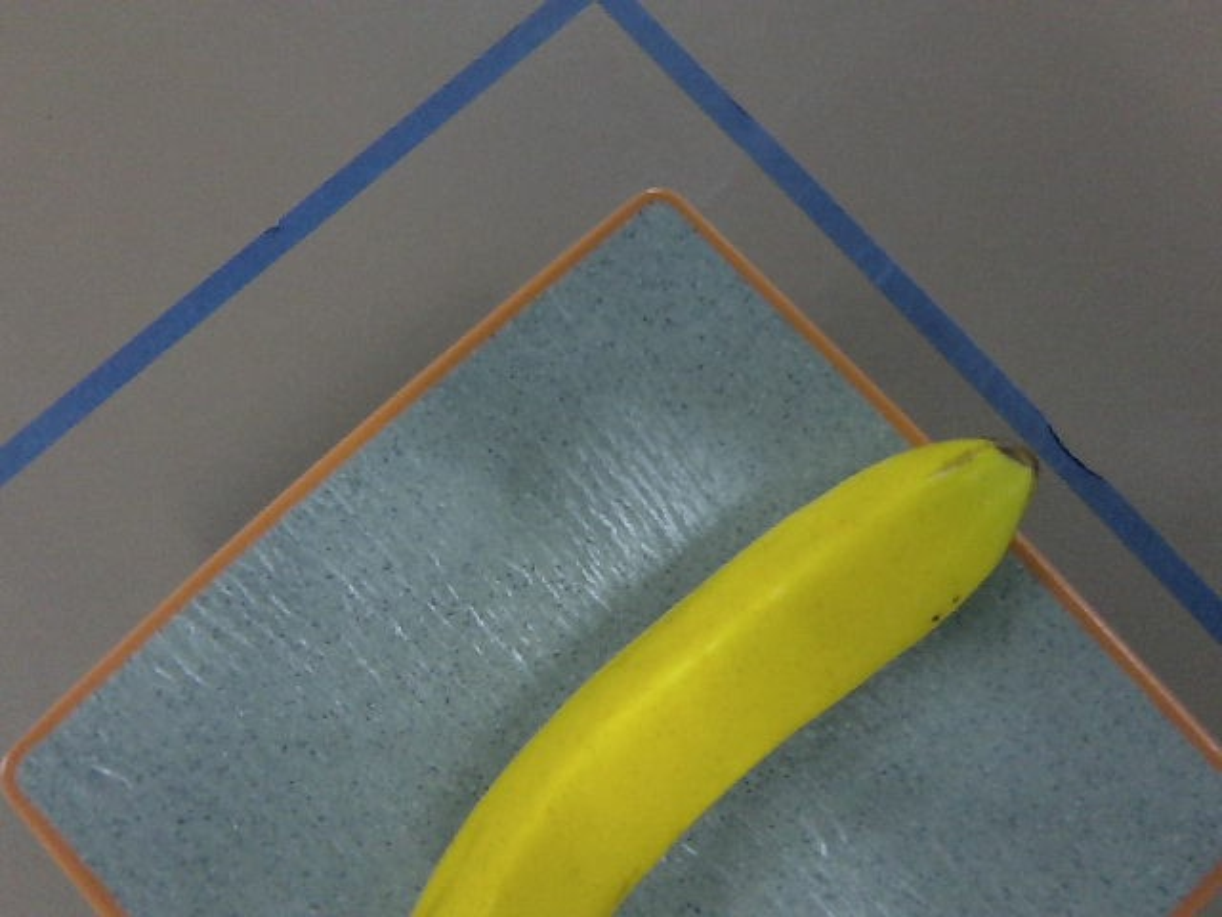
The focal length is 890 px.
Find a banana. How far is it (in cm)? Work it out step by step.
Pixel: (860, 574)
Edges: (663, 618), (775, 745)
Apparent span = sqrt((775 - 663)^2 + (745 - 618)^2) = 169 px
True span: about 3.7 cm
Depth = focal length * true span / apparent span = 890 * 3.7 / 169 = 19.5 cm
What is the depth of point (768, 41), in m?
0.29
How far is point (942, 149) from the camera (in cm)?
28.7
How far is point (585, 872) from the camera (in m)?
0.19
